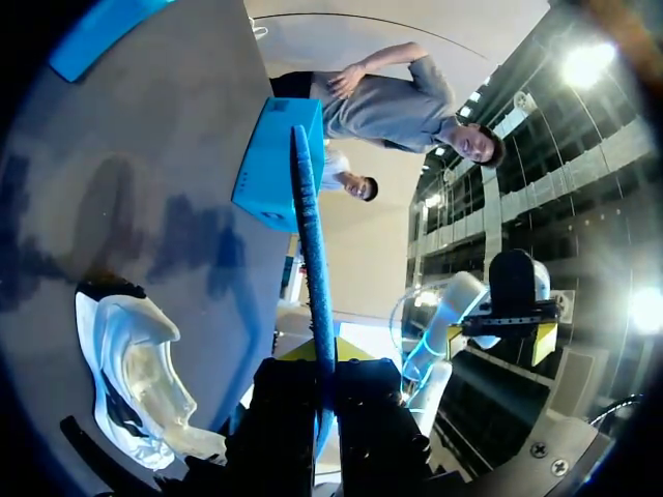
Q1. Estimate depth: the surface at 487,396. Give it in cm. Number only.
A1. 266.3

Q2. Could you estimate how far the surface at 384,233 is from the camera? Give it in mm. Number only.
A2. 2653

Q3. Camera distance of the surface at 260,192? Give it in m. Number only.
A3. 0.431

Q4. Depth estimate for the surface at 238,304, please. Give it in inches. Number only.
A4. 22.6

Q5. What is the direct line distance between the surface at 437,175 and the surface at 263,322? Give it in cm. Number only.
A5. 641.1

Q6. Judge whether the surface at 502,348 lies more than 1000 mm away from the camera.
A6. Yes.

